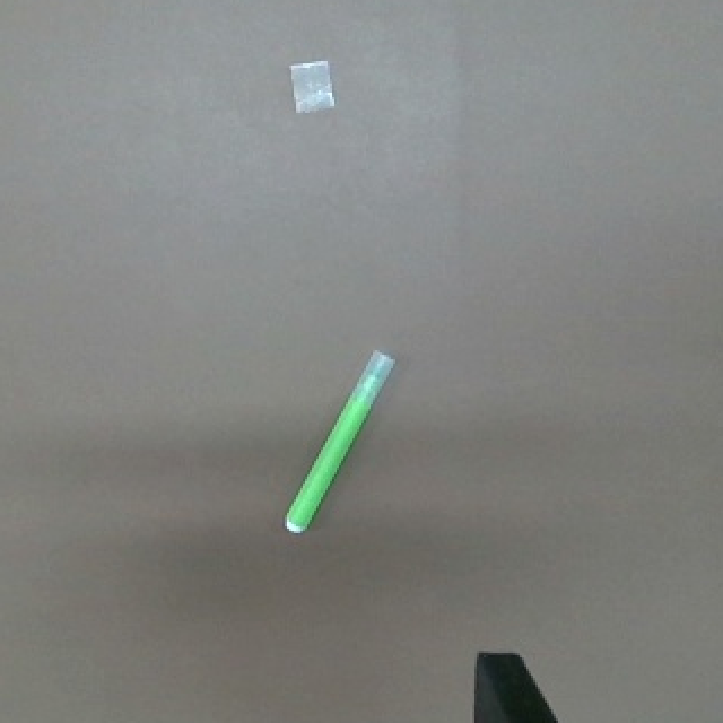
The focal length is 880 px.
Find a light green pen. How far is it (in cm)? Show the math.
Pixel: (360, 405)
Opposite edges: (292, 529), (385, 356)
Span in pixels = sqrt((385 - 292)**2 + (529 - 356)**2) = 196 px
True span ~ 12.9 cm
Depth = focal length * true span / span in pixels = 880 * 12.9 / 196 = 57.9 cm
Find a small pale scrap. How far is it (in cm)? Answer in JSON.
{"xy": [315, 73], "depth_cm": 55.1}
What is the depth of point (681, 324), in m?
0.56
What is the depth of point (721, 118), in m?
0.54
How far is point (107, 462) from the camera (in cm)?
58.6
